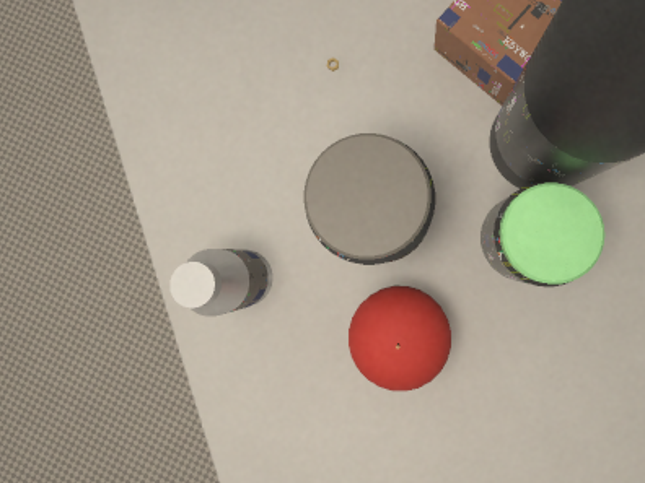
The real-world distance between the jar @ (368,199) and point (414,57) is approximately eight inches.
The jar @ (368,199) is at a depth of thirteen inches.
The box @ (515,0) sits sixteen inches from the camera.
From the look of it, point (600,44) is eight inches from the camera.
Between point (113,244) and point (538,314), the one that lies farther from the camera is point (113,244).
Seen from the camera, point (414,57) lies at a depth of eighteen inches.
Relative to the camera, point (293,418) sits at a depth of nineteen inches.
